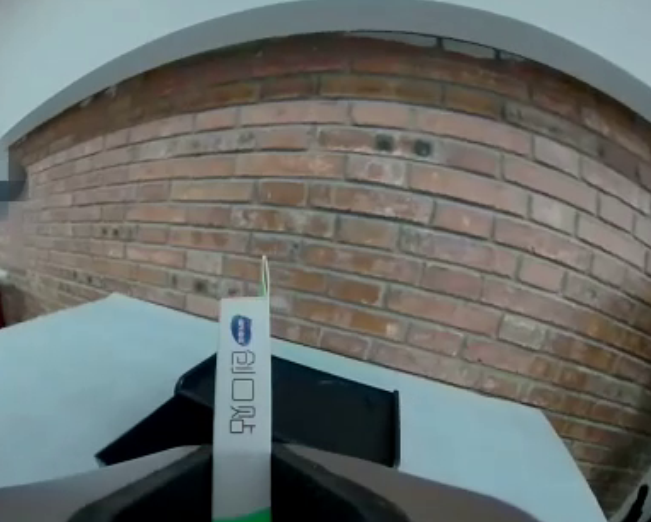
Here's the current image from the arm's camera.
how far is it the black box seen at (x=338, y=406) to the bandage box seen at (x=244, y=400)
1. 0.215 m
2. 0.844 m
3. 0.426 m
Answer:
1
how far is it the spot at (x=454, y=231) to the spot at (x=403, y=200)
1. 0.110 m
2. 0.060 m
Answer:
1
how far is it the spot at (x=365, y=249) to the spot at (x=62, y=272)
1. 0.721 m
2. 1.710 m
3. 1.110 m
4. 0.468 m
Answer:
3
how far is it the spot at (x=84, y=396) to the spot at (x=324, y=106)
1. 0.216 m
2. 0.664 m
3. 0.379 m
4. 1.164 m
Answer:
2
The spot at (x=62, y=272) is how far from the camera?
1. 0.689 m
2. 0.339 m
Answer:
1
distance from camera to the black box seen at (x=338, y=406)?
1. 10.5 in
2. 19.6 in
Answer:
1
